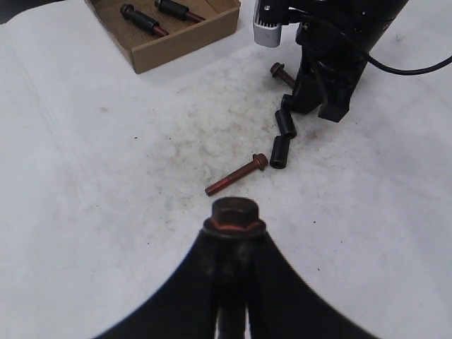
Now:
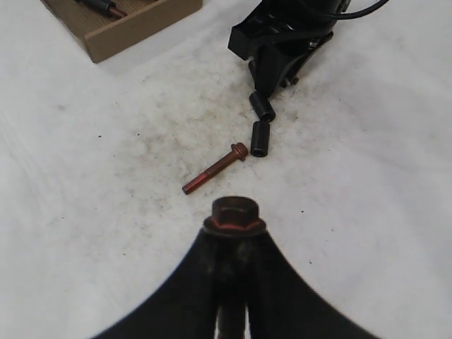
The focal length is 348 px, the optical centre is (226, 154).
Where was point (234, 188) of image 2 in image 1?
[253, 194]
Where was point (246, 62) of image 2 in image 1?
[273, 82]
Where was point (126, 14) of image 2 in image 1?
[168, 33]
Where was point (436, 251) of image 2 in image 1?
[440, 271]
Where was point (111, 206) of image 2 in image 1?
[140, 200]
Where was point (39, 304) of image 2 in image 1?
[69, 280]
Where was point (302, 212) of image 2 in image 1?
[314, 222]
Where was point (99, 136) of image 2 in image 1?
[136, 137]
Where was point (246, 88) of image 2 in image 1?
[271, 106]
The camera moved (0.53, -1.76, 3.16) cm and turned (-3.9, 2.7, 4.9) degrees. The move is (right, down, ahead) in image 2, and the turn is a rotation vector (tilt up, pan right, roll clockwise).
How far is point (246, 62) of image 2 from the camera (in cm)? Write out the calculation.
Same point in image 1: (273, 82)
Lens distortion: small
With the camera's turn undone = (273, 82) rotated by (3.9, -2.7, -4.9) degrees = (250, 54)
Parallax in y = 54 - 62 = -8 px, too small to triangulate
Depth ≈ 40.5 cm
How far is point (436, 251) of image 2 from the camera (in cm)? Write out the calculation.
Same point in image 1: (440, 271)
Lens distortion: small
With the camera's turn undone = (440, 271) rotated by (3.9, -2.7, -4.9) degrees = (422, 225)
Parallax in y = 225 - 251 = -26 px
Pixels from centre = 225 - 154 = 71 px
Depth = (focal length · move down - pixels from centre · move ahead) / parallax = (348 · (-1.76) - 71 · 3.16) / (-26) = (-612.48 - 224.36) / (-26) = -836.84 / (-26) = 32.2 cm
